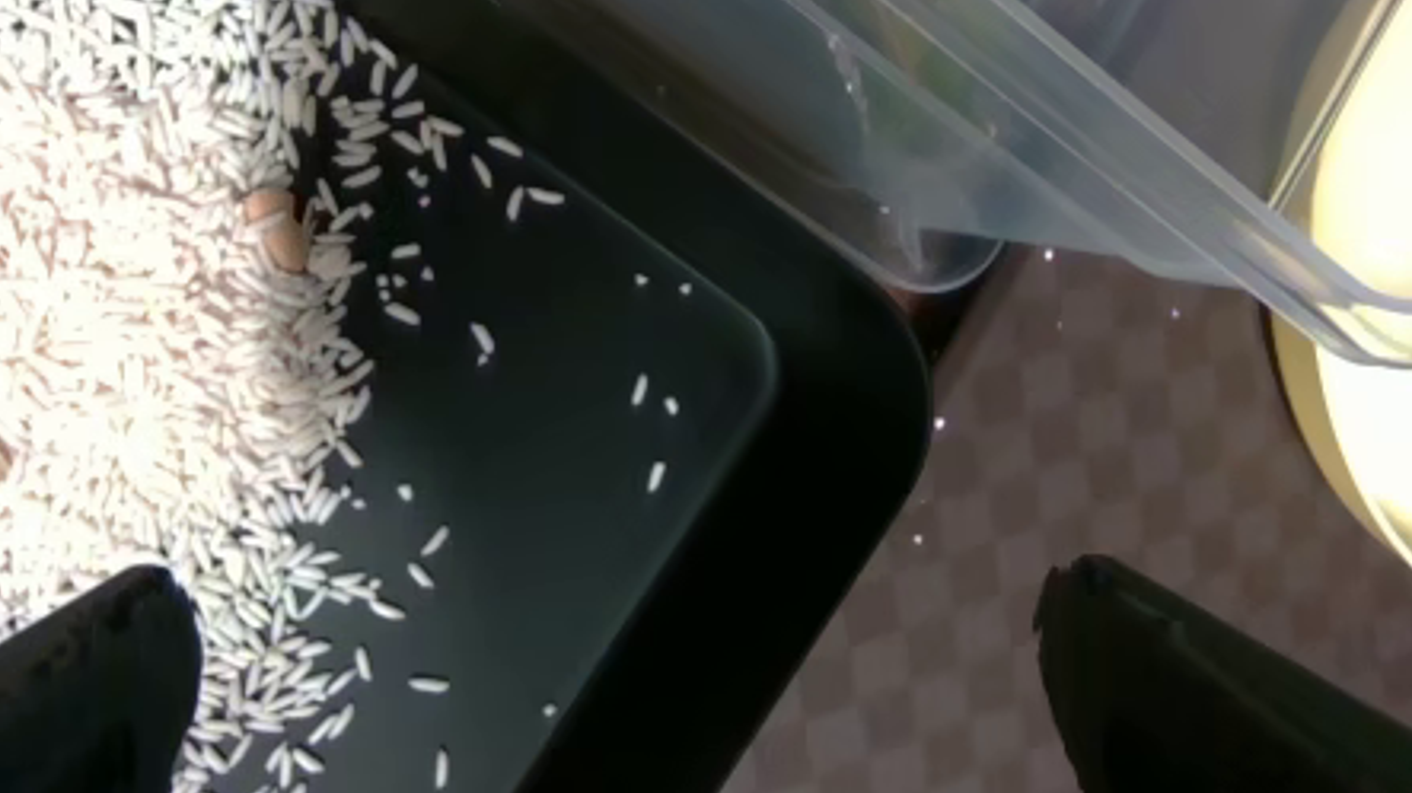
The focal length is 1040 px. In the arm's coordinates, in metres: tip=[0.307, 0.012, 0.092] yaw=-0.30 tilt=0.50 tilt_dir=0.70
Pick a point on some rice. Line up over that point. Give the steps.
Rice: at (1, 285)
Where the gripper would land: (450, 414)
Gap right in the picture ≈ -0.075 m
Gap up in the picture ≈ 0.025 m
Picture right, in the arm's axes = (cos(yaw), sin(yaw)) = (cos(-0.30), sin(-0.30)) = (0.955, -0.296)
Picture up, in the arm's axes = (-sin(yaw), cos(yaw)) = (0.296, 0.955)
Move = gap right · picture right + gap up · picture up = -0.075 · (0.955, -0.296) + 0.025 · (0.296, 0.955) = (-0.064, 0.046) m
New position = tip + move = (0.307, 0.012) + (-0.064, 0.046) = (0.243, 0.058) m
Length of the move = √((-0.064)² + 0.046²) = 0.079 m
Lined up already (within 0.02 m)? 0.079 ≥ 0.02, so no
